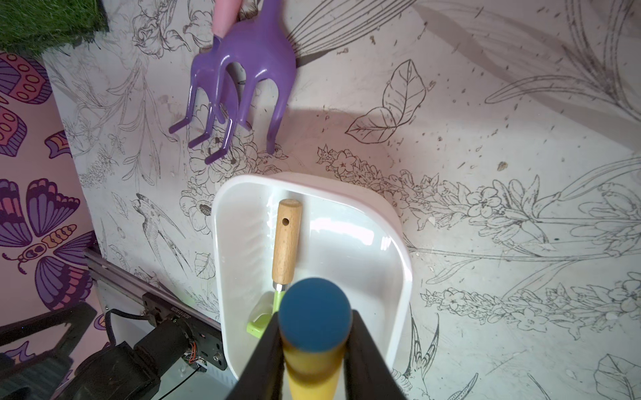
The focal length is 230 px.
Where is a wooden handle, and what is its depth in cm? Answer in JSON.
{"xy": [290, 207], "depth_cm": 21.3}
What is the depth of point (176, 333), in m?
0.376
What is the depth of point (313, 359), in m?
0.063
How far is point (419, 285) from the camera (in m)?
0.205
